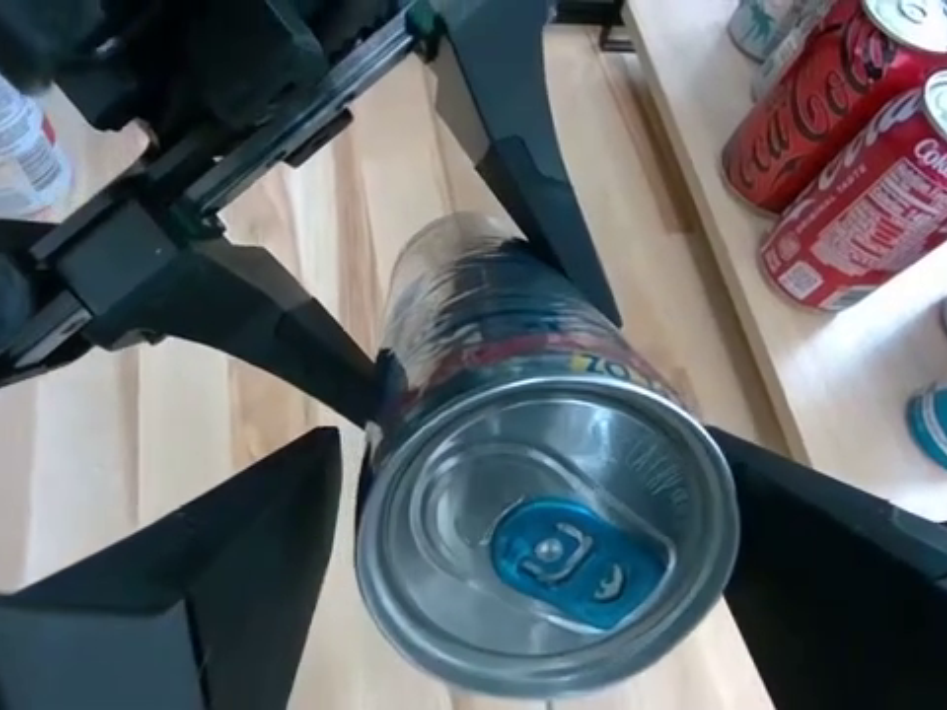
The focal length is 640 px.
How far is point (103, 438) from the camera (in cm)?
31.2
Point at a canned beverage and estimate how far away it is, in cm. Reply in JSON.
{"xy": [545, 535], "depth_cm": 8.1}
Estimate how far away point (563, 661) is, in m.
0.087
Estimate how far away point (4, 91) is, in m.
0.298
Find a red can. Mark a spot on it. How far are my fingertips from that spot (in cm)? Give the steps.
Where the fingertips would meet: at (527, 458), depth ~ 10.9 cm
Red can: at (936, 164), depth ~ 27.1 cm
Forward = object depth - fingertip depth = 27.1 - 10.9 = 16.2 cm
Right of the fingertips ~ 19.1 cm
Down from the fingertips ~ -9.7 cm
Straight-line distance = sqrt(forward**2 + right**2 + down**2) = sqrt(16.2**2 + 19.1**2 + (-9.7)**2) = 26.9 cm
